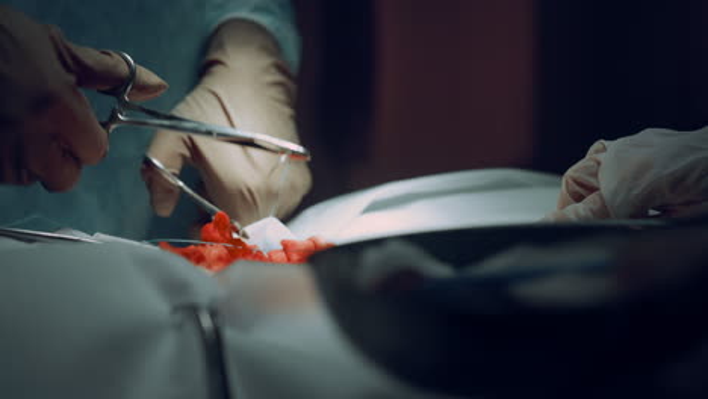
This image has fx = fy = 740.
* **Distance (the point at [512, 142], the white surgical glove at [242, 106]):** 221 mm
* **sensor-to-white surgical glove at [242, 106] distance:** 605 mm
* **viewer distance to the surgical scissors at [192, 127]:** 524 mm
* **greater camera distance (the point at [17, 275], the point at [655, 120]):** The point at [655, 120]
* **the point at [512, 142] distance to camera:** 600 mm
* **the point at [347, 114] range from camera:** 648 mm
